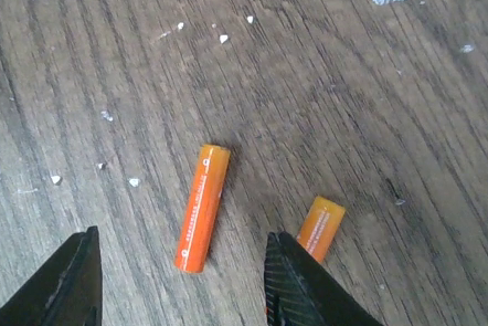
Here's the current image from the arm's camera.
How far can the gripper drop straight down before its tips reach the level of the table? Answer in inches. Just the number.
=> 2.3
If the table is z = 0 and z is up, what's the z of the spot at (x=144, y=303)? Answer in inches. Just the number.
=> 0.0
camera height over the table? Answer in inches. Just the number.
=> 6.1
